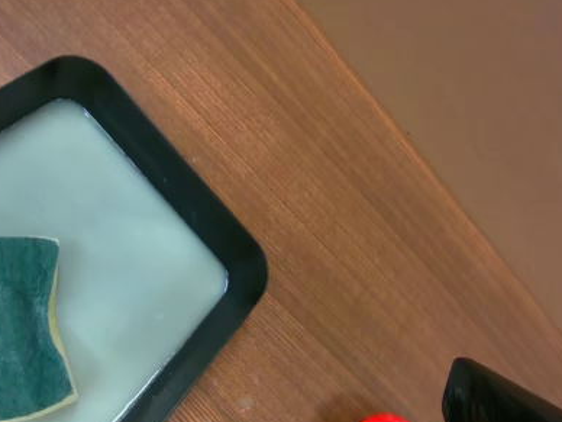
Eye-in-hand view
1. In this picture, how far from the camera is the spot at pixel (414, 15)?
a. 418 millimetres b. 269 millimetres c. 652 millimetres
a
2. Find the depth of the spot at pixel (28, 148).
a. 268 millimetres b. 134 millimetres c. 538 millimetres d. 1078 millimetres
a
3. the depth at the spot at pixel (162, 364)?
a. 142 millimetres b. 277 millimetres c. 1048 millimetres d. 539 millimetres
b
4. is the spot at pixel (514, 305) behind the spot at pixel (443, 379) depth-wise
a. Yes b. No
a
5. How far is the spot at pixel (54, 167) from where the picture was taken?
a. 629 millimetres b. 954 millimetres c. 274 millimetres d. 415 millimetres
c
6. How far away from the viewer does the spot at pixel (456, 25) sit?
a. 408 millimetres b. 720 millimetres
a
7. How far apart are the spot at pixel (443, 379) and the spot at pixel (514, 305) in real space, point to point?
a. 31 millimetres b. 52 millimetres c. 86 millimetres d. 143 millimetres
d
